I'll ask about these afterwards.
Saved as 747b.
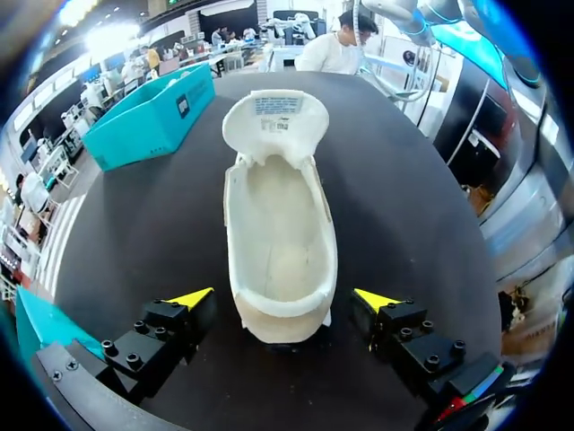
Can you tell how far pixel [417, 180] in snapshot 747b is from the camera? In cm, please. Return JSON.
{"estimate_cm": 29.6}
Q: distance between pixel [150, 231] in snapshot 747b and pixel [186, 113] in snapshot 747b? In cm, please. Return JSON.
{"estimate_cm": 31.0}
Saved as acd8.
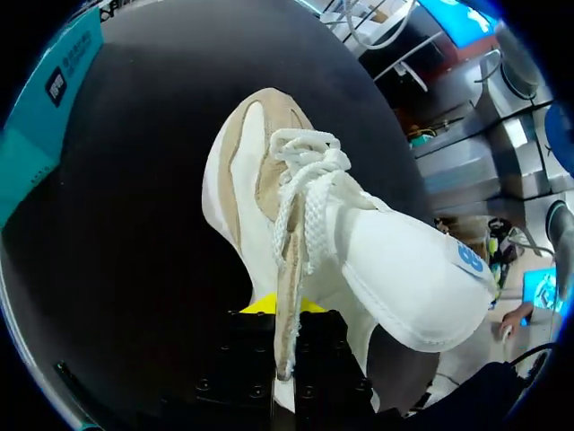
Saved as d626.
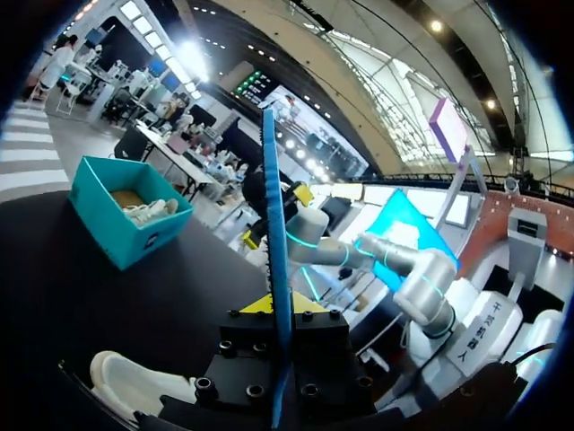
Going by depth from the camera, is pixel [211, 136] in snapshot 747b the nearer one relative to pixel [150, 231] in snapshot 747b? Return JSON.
{"estimate": false}
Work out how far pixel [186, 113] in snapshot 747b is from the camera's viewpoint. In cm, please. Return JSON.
{"estimate_cm": 37.1}
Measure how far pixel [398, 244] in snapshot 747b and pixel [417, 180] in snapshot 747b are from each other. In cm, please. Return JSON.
{"estimate_cm": 16.4}
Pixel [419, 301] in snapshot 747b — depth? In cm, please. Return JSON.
{"estimate_cm": 18.3}
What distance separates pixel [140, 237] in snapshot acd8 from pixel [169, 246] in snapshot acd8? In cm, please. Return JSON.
{"estimate_cm": 3.5}
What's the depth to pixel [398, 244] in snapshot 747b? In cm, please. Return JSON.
{"estimate_cm": 22.8}
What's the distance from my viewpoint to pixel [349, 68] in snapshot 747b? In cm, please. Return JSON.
{"estimate_cm": 92.8}
